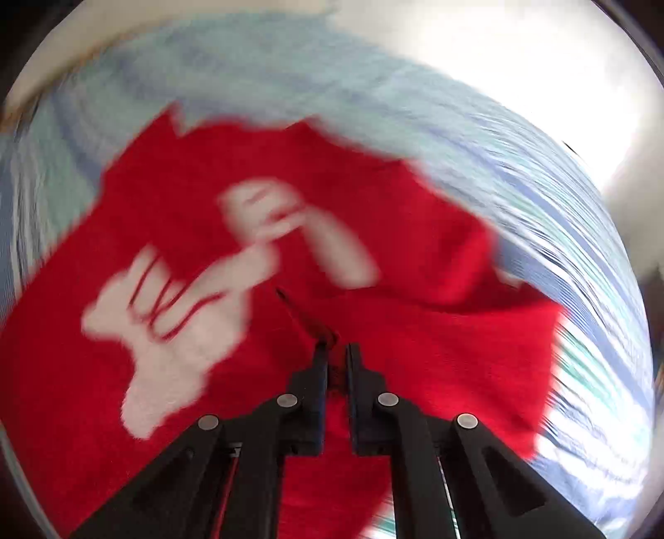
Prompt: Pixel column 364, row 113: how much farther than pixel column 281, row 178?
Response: About 13.2 centimeters.

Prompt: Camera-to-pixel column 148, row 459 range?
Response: About 9.5 centimeters.

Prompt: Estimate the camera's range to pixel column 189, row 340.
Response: About 14.4 centimeters.

